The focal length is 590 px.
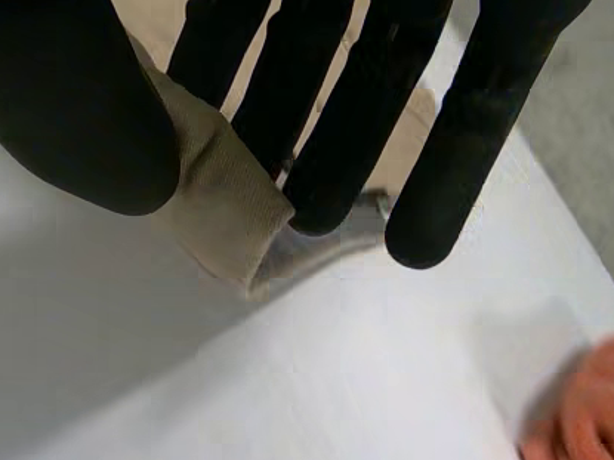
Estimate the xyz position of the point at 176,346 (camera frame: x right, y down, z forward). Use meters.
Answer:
(-0.052, 0.047, 0.228)

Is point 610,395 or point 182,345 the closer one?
point 182,345

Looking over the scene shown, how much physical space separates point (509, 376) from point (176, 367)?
266 millimetres

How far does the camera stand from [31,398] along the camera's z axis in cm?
17.9

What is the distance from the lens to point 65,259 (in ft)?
0.689

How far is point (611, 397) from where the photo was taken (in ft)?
1.178

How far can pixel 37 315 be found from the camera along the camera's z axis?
193mm

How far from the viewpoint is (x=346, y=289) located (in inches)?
12.75

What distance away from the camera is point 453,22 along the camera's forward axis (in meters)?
0.716

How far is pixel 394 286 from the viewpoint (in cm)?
35.7

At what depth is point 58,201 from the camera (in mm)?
219

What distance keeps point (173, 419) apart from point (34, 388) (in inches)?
2.12

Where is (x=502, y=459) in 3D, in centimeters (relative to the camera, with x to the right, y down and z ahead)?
(11.5, 13.6, 35.4)

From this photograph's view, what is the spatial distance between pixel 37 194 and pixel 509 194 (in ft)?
1.536

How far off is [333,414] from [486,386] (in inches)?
5.78

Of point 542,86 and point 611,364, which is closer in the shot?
point 611,364

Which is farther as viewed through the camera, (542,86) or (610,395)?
(542,86)

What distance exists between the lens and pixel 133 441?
0.646ft

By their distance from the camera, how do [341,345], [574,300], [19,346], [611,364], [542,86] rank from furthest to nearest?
1. [542,86]
2. [574,300]
3. [611,364]
4. [341,345]
5. [19,346]

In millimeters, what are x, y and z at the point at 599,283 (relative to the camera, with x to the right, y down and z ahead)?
(309, 57, 653)

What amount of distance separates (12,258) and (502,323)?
13.71 inches

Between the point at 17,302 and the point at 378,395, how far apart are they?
0.186 m

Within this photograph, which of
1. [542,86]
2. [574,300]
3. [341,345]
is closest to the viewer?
[341,345]
